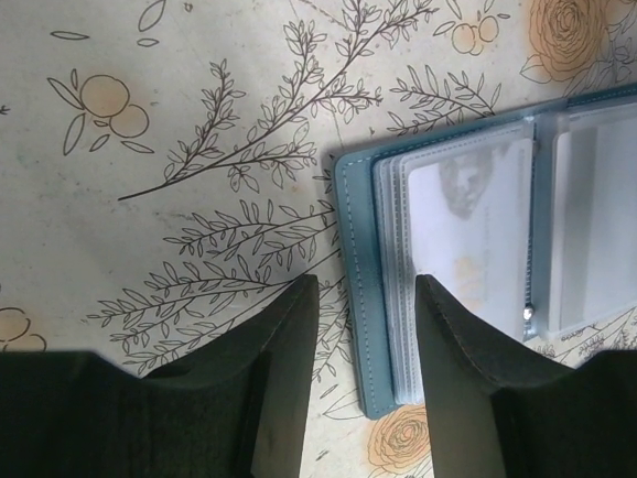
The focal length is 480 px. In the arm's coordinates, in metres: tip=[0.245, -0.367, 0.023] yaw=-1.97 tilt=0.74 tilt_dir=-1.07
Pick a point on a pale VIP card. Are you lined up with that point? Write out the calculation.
Pale VIP card: pixel (467, 191)
Going straight down, the gripper lands at: (361, 273)
Offset right in the picture: about 0.035 m
Offset up in the picture: about 0.026 m
Picture right, in the arm's axes = (cos(yaw), sin(yaw)) = (cos(-1.97), sin(-1.97)) = (-0.389, -0.921)
Picture up, in the arm's axes = (-sin(yaw), cos(yaw)) = (0.921, -0.389)
Move = offset right * picture right + offset up * picture up = 0.035 * (-0.389, -0.921) + 0.026 * (0.921, -0.389) = (0.010, -0.042) m
New position = tip + move = (0.245, -0.367) + (0.010, -0.042) = (0.255, -0.409) m
Distance to move = sqrt(0.010^2 + (-0.042)^2) = 0.043 m
Lined up (within 0.02 m)? 0.043 >= 0.02, so no
